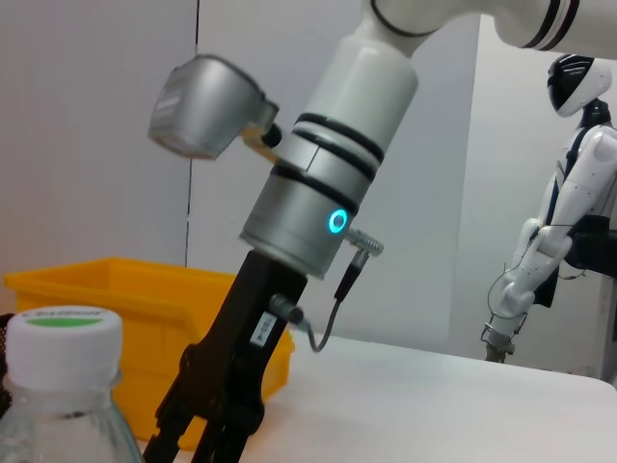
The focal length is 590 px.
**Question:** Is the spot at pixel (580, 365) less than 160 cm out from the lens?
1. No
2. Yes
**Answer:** 1. No

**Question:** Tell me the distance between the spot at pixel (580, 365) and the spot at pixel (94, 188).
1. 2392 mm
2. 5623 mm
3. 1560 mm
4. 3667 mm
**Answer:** 1. 2392 mm

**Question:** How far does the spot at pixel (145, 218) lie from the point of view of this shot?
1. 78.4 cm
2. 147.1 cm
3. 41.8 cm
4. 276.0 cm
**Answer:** 1. 78.4 cm

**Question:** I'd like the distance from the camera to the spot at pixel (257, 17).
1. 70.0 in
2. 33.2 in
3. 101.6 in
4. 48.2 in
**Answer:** 2. 33.2 in

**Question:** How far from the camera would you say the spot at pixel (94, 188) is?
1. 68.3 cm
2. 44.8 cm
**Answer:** 1. 68.3 cm

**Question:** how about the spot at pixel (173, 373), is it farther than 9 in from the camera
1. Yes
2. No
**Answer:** 1. Yes

